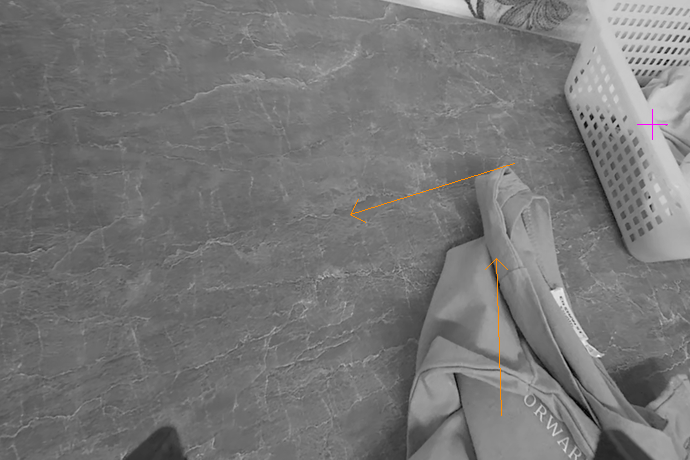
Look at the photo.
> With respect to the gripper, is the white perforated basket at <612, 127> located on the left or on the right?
right
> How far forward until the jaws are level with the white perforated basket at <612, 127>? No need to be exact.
14 in
